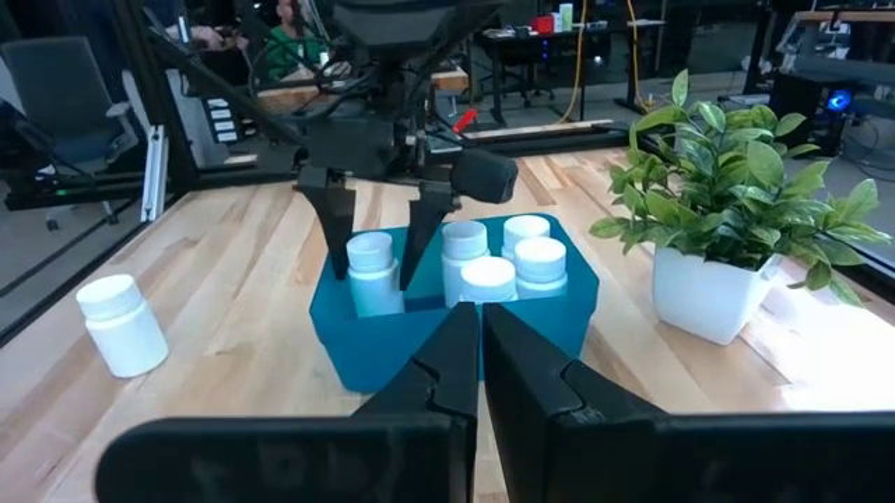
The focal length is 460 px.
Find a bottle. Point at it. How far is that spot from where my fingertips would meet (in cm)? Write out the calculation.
Where the fingertips would meet: pixel (489, 327), depth ≈ 10.9 cm
Bottle: pixel (378, 294), depth ≈ 35.4 cm
Ahead = object depth - fingertip depth = 35.4 - 10.9 = 24.5 cm
Right of the fingertips ≈ -6.2 cm
Down from the fingertips ≈ 1.6 cm
Total distance = sqrt(ahead^2 + right^2 + down^2) = sqrt(24.5^2 + (-6.2)^2 + 1.6^2) = 25.3 cm
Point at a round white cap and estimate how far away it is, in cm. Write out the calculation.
Pixel: (371, 257)
Opposite edges: (347, 252), (392, 252)
Span in the image = 392 - 347 = 45 px
Physical span ≈ 3.4 cm
Distance from the camera = focal length * physical span / span in the image = 460 * 3.4 / 45 = 34.8 cm
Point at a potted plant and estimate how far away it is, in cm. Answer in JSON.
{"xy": [729, 215], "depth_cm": 26.7}
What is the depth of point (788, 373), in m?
0.301
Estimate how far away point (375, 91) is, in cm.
28.8
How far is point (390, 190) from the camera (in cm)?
66.7
